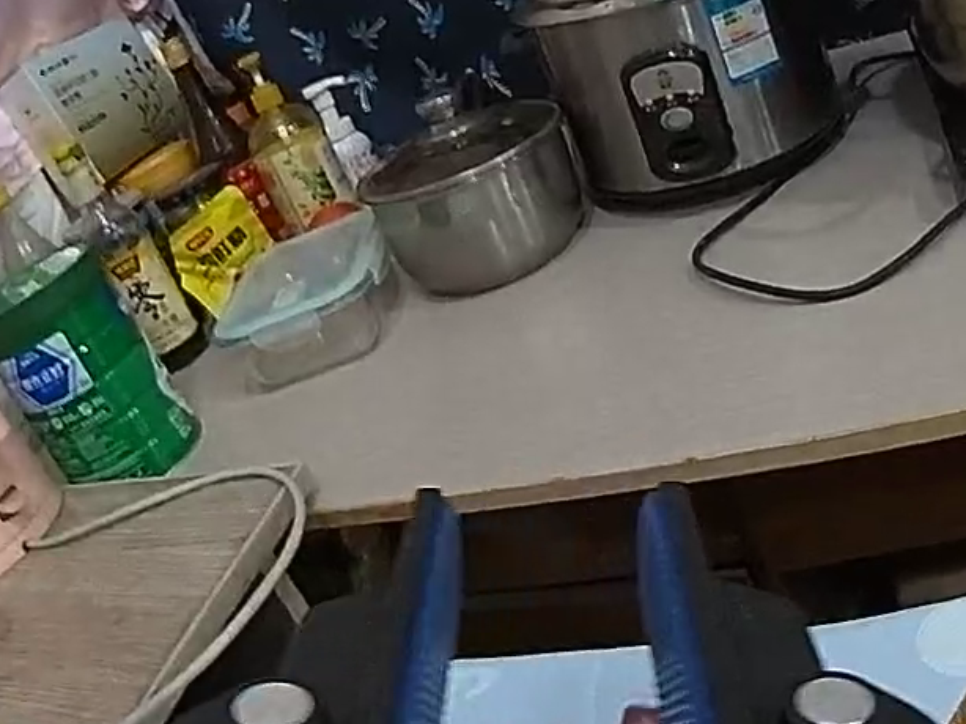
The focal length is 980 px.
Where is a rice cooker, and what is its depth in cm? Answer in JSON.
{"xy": [667, 21], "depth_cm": 72.1}
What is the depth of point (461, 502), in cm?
57.1
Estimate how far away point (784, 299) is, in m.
0.627
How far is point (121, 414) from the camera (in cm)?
70.0
